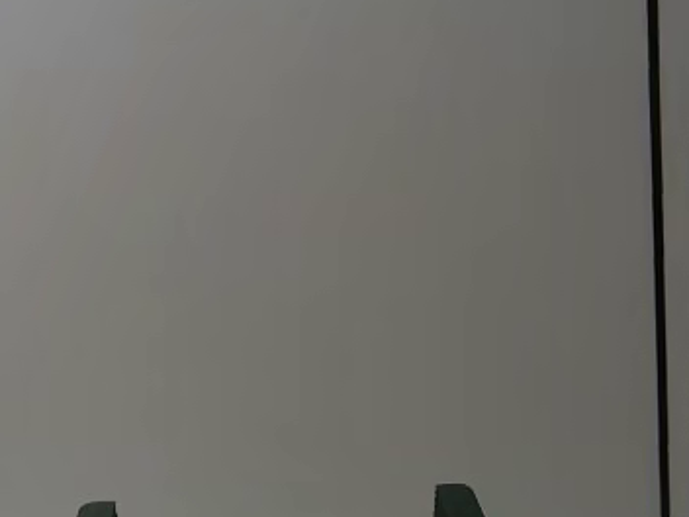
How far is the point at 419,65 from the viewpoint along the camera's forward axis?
36.0cm

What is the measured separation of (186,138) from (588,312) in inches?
8.44

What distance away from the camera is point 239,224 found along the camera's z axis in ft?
1.317

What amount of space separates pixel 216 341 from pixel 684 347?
0.751 feet

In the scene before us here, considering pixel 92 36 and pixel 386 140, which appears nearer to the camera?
pixel 386 140

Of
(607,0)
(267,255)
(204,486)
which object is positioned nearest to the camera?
(607,0)

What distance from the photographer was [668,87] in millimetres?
335

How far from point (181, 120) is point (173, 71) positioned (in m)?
0.025

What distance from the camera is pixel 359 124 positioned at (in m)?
0.374

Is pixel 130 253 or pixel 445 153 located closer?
pixel 445 153

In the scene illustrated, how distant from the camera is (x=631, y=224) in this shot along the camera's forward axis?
350mm

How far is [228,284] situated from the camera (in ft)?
1.347

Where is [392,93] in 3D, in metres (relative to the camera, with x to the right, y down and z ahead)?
(0.021, -0.077, 0.366)

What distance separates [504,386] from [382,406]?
0.062 meters

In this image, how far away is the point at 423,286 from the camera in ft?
1.250

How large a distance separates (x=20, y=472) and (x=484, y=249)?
33.2cm

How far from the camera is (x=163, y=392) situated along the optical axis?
437mm

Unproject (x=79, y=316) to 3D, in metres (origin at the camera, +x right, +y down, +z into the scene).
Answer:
(-0.157, 0.034, 0.443)

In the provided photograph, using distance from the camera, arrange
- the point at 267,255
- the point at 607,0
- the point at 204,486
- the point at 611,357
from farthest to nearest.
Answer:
the point at 204,486, the point at 267,255, the point at 611,357, the point at 607,0

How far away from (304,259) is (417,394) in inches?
3.51

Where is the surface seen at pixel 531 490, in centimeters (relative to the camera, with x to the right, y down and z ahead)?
(9.1, 11.4, 38.7)

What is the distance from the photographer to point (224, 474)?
436 millimetres

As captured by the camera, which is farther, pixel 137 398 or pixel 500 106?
pixel 137 398
